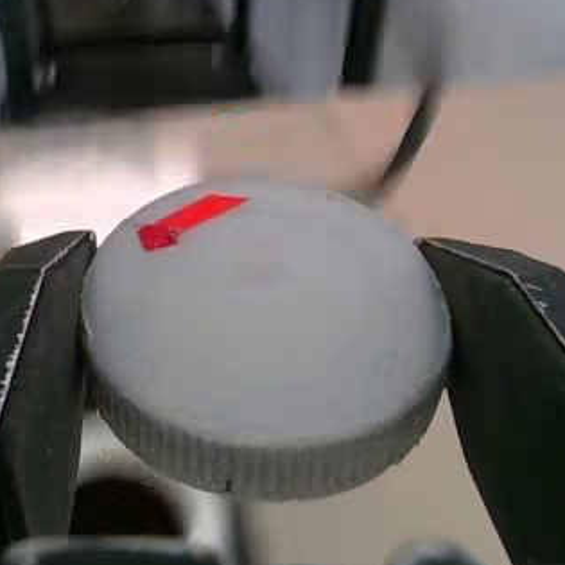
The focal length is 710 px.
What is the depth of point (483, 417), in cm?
8.1
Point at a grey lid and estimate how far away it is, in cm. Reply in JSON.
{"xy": [269, 352], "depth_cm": 8.4}
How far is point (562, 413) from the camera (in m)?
0.07
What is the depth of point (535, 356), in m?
0.07
